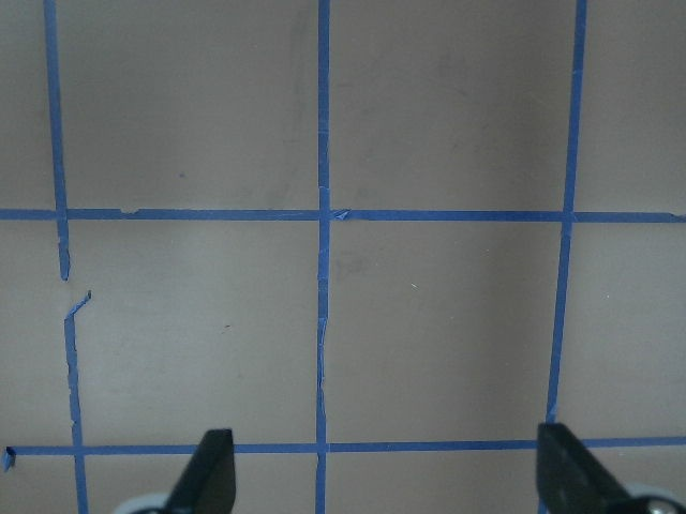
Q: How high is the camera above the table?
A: 47.4 cm
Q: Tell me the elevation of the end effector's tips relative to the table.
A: 32.4 cm
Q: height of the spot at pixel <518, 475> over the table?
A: 0.0 cm
